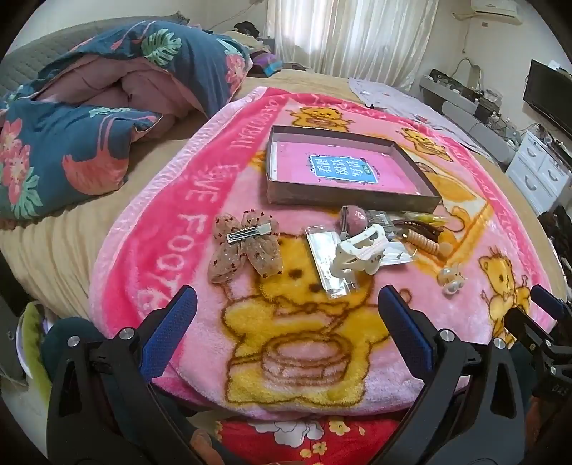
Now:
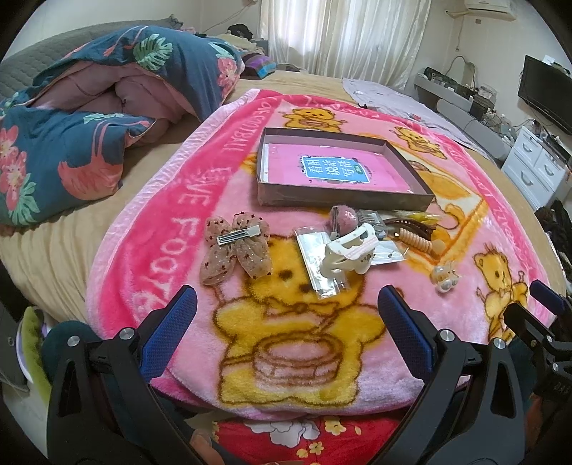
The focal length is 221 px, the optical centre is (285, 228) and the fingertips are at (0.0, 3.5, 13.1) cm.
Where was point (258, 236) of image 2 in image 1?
[268, 234]
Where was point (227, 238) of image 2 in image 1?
[237, 236]
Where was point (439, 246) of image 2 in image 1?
[446, 248]
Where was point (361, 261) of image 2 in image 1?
[372, 262]
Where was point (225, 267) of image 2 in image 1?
[235, 265]
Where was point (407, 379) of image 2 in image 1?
[412, 380]
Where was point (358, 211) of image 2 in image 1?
[367, 212]
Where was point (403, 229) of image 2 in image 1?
[411, 231]
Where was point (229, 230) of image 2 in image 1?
[239, 227]
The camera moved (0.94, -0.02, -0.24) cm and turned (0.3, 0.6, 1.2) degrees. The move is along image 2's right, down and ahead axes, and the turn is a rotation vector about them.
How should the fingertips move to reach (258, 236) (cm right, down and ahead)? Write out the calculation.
Same point in image 1: (268, 234)
Lens distortion: small
Without the rotation = (268, 234) rotated by (-0.3, -0.6, -1.2) degrees = (266, 236)
Shift in x = 266 − 258 = 8 px, too small to triangulate
Depth ≈ 24.1 cm
Right of the camera = (x − centre x) × depth / focal length = (258 − 285) × 24.1 / 221 = -2.9 cm
Down from the camera = (y − centre y) × depth / focal length = (236 − 228) × 24.1 / 221 = 0.9 cm
Offset = (right, down, depth) − fingertips = (-2.9, 0.9, 24.1) − (0.0, 3.5, 13.1) = (-2.9, -2.6, 11.0) cm
Is that point where the fingertips would close? no
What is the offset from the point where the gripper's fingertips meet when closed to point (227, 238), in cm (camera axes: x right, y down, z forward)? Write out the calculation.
Same point in image 1: (237, 236)
Lens distortion: small
Without the rotation = (237, 236) rotated by (-0.3, -0.6, -1.2) degrees = (235, 238)
Shift in x = 235 − 227 = 8 px, too small to triangulate
Depth ≈ 23.1 cm
Right of the camera = (x − centre x) × depth / focal length = (227 − 285) × 23.1 / 221 = -6.1 cm
Down from the camera = (y − centre y) × depth / focal length = (238 − 228) × 23.1 / 221 = 1.0 cm
Offset = (right, down, depth) − fingertips = (-6.1, 1.0, 23.1) − (0.0, 3.5, 13.1) = (-6.1, -2.5, 10.0) cm
Is that point where the fingertips would close? no
